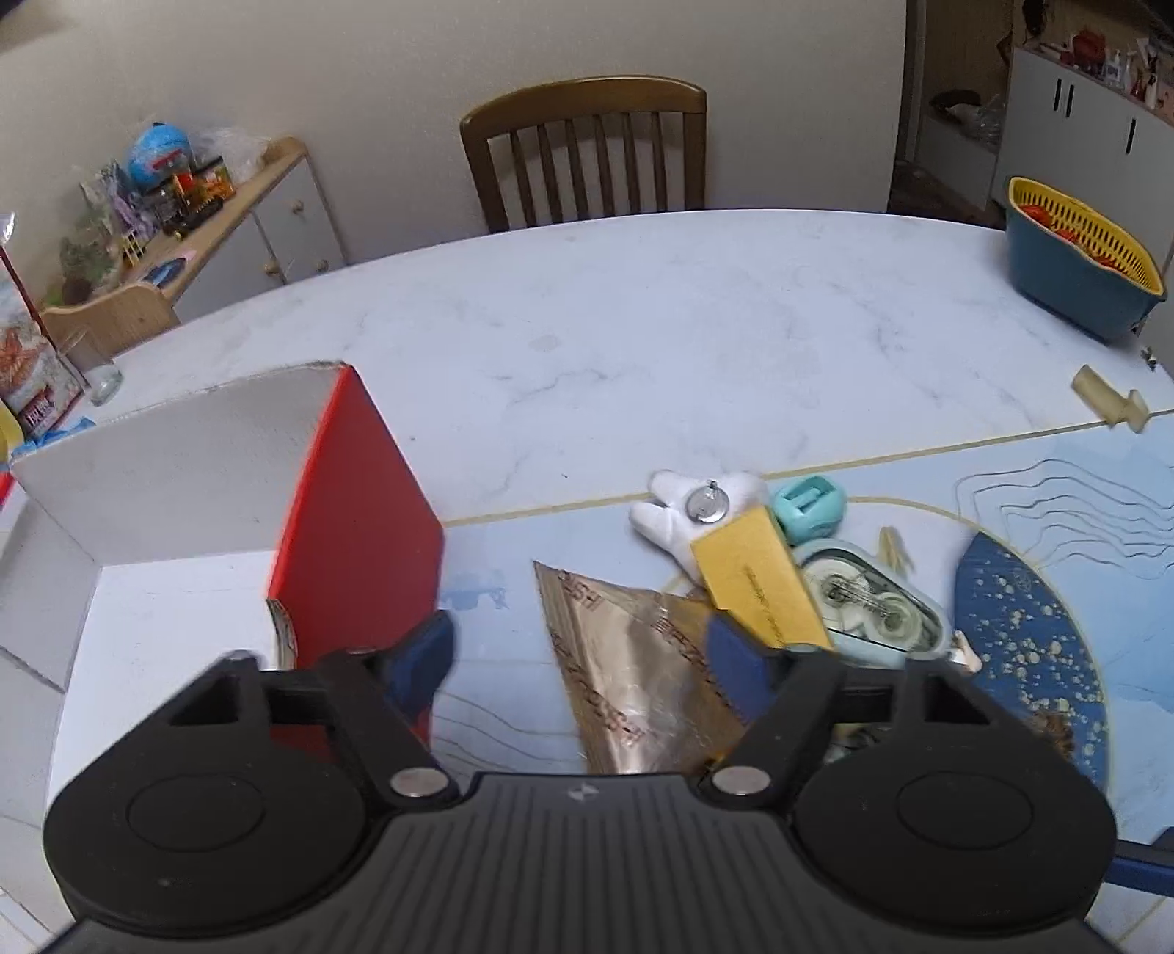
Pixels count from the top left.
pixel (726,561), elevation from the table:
4.9 centimeters
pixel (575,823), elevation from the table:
15.1 centimeters
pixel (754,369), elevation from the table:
0.0 centimeters
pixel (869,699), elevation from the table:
12.5 centimeters
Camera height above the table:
21.4 centimeters
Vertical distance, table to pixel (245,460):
6.9 centimeters
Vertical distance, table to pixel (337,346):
0.0 centimeters
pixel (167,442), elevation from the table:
8.9 centimeters
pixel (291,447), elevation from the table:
7.2 centimeters
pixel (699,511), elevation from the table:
2.4 centimeters
